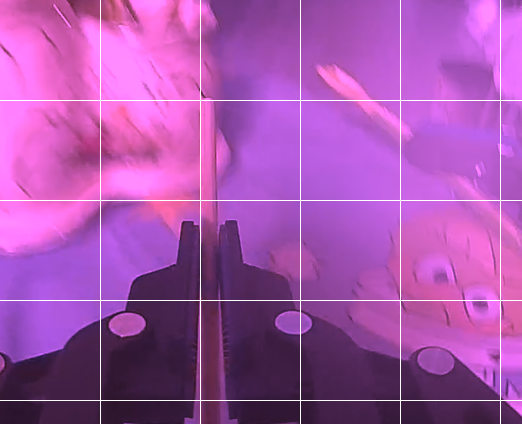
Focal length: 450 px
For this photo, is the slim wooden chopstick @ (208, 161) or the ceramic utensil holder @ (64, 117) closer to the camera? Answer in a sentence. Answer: In this photo, of the slim wooden chopstick @ (208, 161) and the ceramic utensil holder @ (64, 117), the one closer to the camera is the slim wooden chopstick.
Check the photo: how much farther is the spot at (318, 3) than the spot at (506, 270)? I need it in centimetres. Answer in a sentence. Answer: The distance from the camera to the spot at (318, 3) exceeds that to the spot at (506, 270) by 225.4cm.
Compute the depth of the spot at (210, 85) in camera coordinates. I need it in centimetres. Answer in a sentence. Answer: The spot at (210, 85) appears at a camera distance of 24.6cm.
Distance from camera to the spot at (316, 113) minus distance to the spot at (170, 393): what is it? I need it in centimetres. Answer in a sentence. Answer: The spot at (316, 113) is more remote from the camera than the spot at (170, 393) by 31.7cm.
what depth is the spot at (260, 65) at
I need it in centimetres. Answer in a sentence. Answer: The range from the camera to the spot at (260, 65) is 172.1cm.
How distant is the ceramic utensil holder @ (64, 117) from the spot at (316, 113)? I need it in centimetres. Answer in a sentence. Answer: The estimated distance from the ceramic utensil holder @ (64, 117) to the spot at (316, 113) is 24.3cm.
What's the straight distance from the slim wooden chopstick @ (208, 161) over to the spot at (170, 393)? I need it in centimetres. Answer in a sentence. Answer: The spot at (170, 393) lies at a distance from the slim wooden chopstick @ (208, 161) of about 9.6cm.
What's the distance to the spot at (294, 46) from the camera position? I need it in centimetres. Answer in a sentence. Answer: From where the picture was taken, the spot at (294, 46) is about 192.8cm away.
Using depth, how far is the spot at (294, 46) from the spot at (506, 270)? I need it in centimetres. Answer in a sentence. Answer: The spot at (506, 270) lies at a distance from the spot at (294, 46) of about 183.6cm.
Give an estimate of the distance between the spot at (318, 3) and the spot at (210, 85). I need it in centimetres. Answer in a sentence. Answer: The distance from the spot at (318, 3) to the spot at (210, 85) is 258.6cm.
